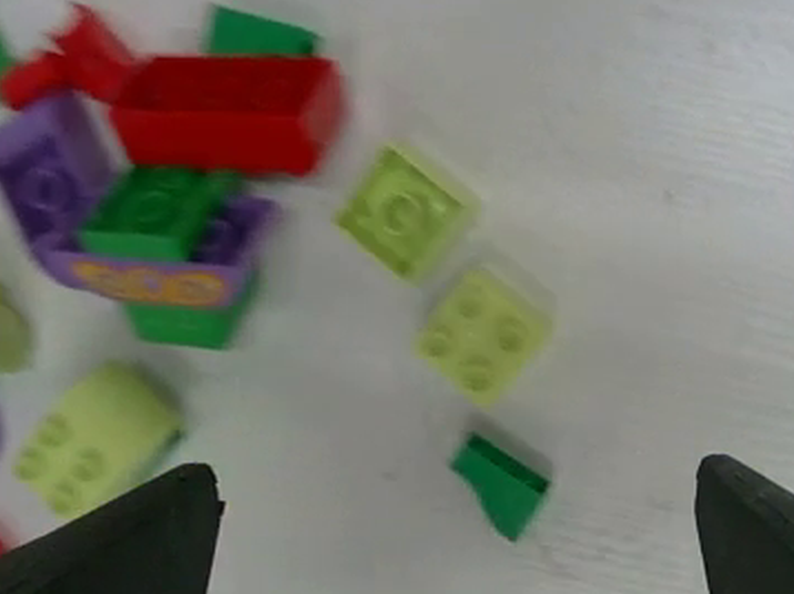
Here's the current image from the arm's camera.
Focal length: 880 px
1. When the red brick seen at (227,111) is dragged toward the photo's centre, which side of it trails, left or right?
Left
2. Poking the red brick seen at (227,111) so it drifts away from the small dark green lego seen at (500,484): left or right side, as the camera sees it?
Right
